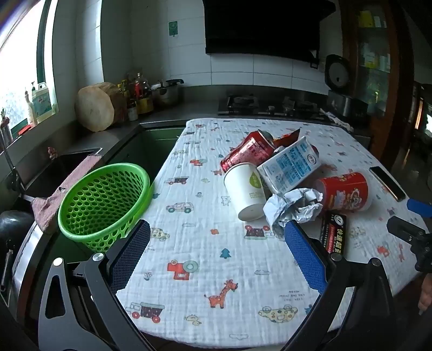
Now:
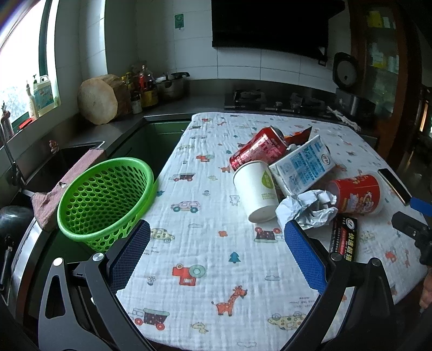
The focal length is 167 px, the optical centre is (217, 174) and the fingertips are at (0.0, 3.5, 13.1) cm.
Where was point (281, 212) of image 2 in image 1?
[268, 210]
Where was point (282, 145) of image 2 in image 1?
[269, 148]
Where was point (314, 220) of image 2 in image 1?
[300, 216]
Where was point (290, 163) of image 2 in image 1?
[276, 163]
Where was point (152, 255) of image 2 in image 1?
[148, 252]
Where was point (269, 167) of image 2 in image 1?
[257, 169]
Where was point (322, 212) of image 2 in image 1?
[307, 208]
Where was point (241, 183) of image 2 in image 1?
[231, 184]
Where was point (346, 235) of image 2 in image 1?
[335, 230]
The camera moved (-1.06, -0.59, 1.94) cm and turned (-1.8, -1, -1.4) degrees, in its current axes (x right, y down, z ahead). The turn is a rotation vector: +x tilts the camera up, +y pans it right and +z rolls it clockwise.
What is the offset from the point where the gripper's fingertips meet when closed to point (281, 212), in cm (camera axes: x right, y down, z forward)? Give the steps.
Same point in image 1: (268, 210)
Lens distortion: too large to triangulate
Depth by eye ≈ 21.3 cm
Right of the camera ≈ 8.7 cm
Down from the camera ≈ 5.3 cm
From the fingertips = (right, down, depth) − fingertips = (8.7, 5.3, 21.3) − (0.0, 3.5, 13.1) = (8.7, 1.8, 8.2) cm
Between the fingers? no
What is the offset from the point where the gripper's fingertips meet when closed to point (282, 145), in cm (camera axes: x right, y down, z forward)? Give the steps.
Same point in image 1: (269, 148)
Lens distortion: small
Corrected for the turn = (269, 148) rotated by (1.8, 1, 1.4) degrees = (273, 144)
Disparity in x = 273 − 282 = -9 px, too small to triangulate
Depth by eye ≈ 27.4 cm
Right of the camera ≈ 11.3 cm
Down from the camera ≈ -5.0 cm
From the fingertips = (right, down, depth) − fingertips = (11.3, -5.0, 27.4) − (0.0, 3.5, 13.1) = (11.3, -8.5, 14.3) cm
Between the fingers? no
